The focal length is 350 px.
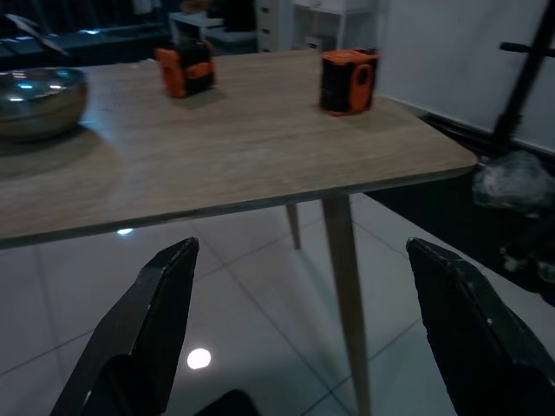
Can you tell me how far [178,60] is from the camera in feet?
1.79

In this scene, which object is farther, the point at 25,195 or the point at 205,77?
the point at 205,77

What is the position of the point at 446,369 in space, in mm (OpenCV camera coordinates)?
(41, 39, 84)

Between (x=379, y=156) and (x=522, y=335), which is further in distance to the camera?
(x=379, y=156)

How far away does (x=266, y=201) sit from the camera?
34.9cm

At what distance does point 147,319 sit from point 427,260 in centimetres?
7.4

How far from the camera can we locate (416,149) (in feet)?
1.40

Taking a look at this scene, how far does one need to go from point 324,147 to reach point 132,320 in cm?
38.5

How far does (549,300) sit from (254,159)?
3.582 feet

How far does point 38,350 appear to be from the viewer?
3.048 feet

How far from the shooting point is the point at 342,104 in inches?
19.49

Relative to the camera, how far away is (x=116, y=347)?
0.07 meters

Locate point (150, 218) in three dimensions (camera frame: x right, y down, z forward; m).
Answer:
(-0.118, 0.009, 0.320)

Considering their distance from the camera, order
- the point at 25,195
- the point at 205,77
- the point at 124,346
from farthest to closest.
the point at 205,77 > the point at 25,195 > the point at 124,346

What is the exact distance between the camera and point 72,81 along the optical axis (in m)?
0.47

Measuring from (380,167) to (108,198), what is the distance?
292mm

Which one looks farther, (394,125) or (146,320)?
(394,125)

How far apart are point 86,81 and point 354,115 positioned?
0.38m

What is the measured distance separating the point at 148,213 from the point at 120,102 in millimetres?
350

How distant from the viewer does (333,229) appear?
0.54 meters

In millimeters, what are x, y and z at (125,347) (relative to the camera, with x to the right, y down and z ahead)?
(-29, 26, 65)

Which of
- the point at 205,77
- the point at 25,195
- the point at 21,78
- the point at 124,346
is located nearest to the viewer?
the point at 124,346

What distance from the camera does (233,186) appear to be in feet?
1.19
